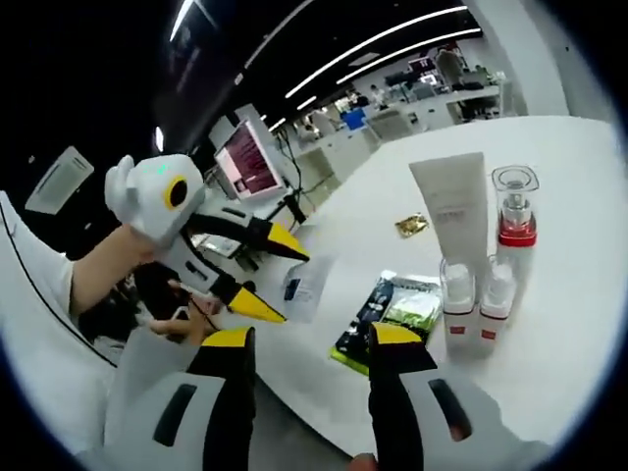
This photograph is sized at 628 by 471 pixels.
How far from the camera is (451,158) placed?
113 mm

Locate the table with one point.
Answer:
[580, 207]

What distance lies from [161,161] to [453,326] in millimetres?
288

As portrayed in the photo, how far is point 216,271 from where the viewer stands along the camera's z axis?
0.173 metres

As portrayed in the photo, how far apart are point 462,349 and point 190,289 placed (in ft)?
0.916

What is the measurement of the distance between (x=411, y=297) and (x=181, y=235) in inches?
11.37

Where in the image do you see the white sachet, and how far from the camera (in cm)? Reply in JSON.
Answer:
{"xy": [302, 287], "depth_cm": 18.4}

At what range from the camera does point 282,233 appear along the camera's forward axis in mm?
208

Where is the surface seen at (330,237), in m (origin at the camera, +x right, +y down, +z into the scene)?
(0.050, 0.004, 0.528)

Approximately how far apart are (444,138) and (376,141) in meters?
1.789

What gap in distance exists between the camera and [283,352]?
300 millimetres

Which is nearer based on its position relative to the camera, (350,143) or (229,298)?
(229,298)

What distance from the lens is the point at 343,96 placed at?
4.605 meters

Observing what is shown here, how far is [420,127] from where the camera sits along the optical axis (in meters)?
1.833

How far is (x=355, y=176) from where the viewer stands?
0.831 meters

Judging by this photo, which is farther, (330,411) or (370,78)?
(370,78)

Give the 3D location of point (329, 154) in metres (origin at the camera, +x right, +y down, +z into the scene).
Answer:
(0.277, -1.218, 2.919)

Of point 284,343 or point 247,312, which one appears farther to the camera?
point 284,343

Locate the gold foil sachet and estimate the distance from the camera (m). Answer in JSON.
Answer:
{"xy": [411, 224], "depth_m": 0.387}

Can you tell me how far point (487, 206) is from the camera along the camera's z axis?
0.114 m
